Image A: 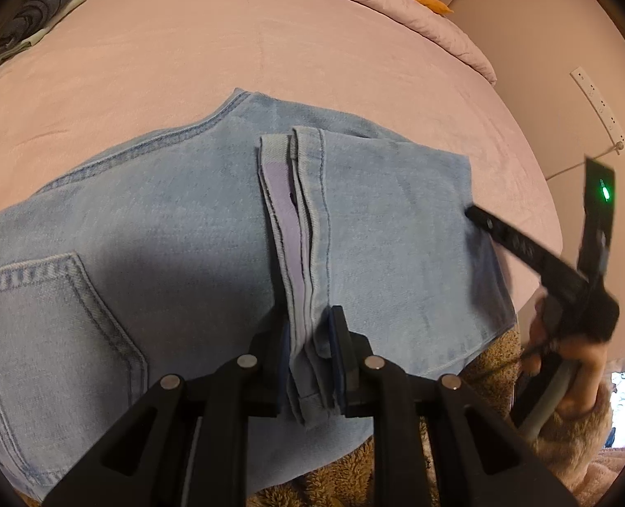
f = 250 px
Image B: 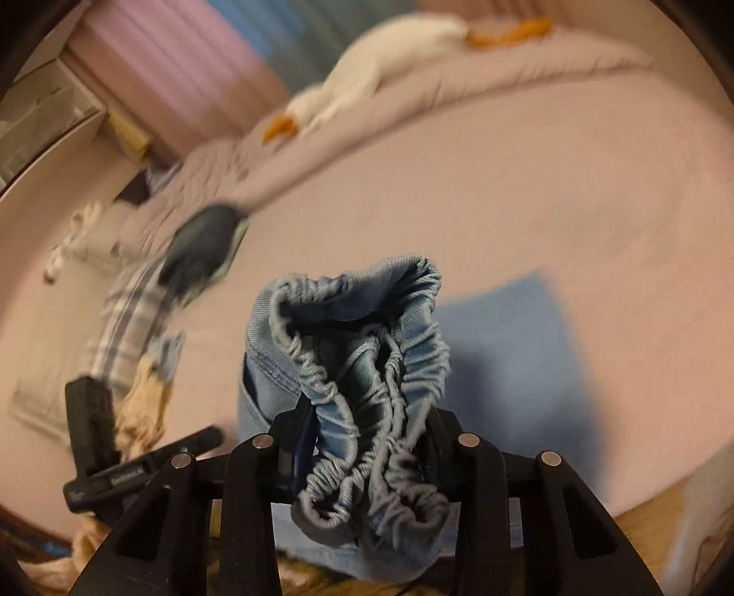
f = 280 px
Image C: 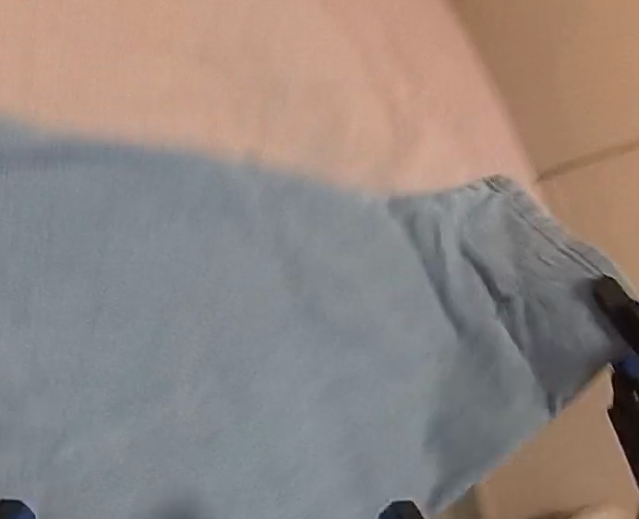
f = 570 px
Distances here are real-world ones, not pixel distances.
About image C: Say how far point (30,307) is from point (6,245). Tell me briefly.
Straight line: 1.9 centimetres.

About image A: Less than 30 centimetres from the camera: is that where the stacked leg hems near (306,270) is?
yes

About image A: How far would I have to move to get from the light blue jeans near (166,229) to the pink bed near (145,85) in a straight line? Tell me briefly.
My estimate is 12.0 centimetres.

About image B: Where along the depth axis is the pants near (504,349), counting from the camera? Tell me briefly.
Maybe 19.8 centimetres.

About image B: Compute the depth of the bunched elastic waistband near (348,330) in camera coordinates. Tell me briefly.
Approximately 11.1 centimetres.

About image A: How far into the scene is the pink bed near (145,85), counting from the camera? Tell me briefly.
The camera is 12.0 centimetres from the pink bed near (145,85).

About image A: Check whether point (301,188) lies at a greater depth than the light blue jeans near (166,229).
yes

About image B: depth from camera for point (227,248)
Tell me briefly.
58.3 centimetres from the camera.

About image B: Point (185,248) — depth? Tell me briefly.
About 55.0 centimetres from the camera.

